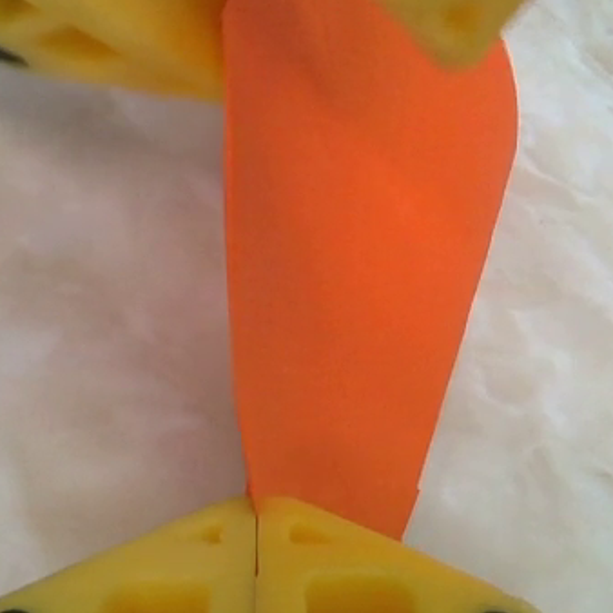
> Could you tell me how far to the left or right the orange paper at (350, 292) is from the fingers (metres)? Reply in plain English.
Just about 0.017 meters to the right.
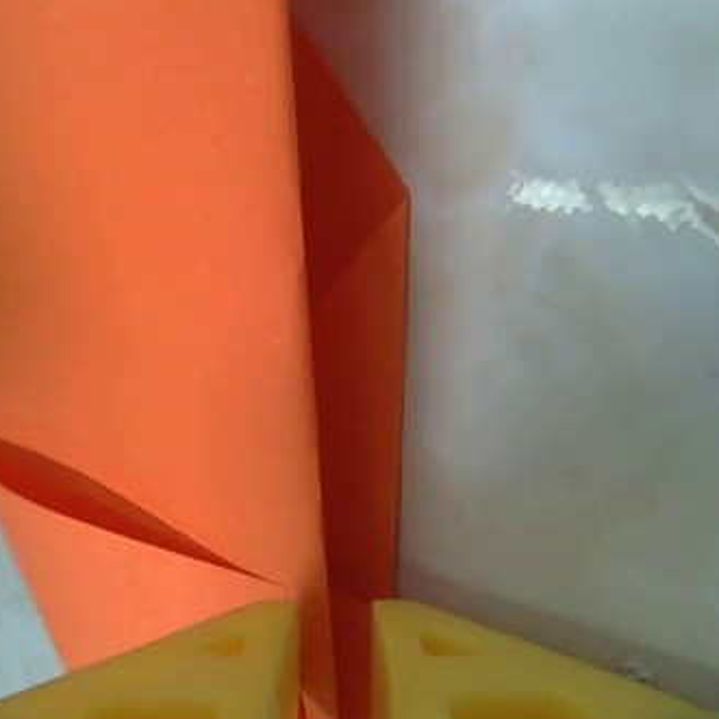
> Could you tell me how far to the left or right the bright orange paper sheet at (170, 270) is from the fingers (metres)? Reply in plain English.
Just about 0.021 meters to the left.
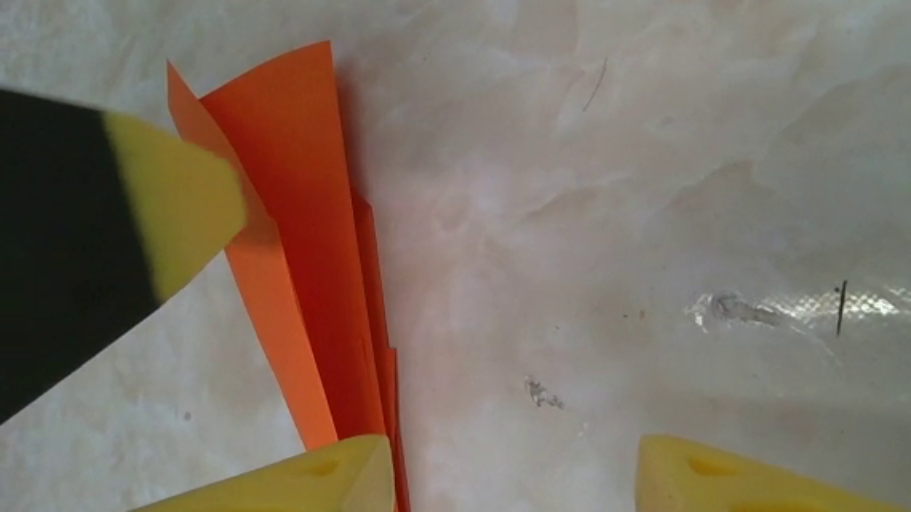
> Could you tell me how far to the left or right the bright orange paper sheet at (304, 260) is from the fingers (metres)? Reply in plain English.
Just about 0.064 meters to the left.
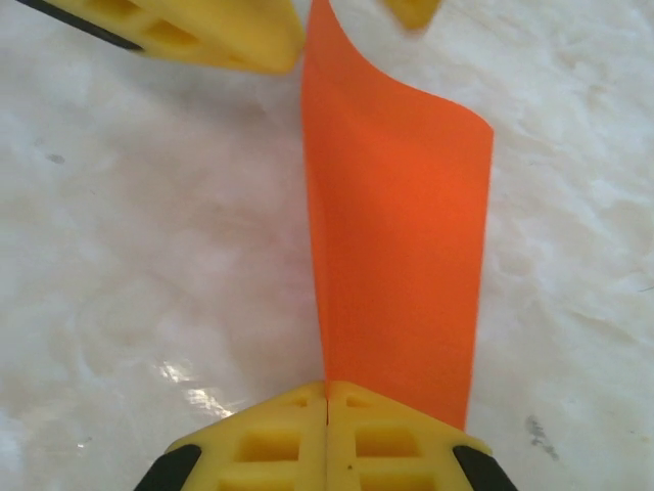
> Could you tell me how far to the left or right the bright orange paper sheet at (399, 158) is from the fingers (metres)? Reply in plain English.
Just about 0.028 meters to the right.
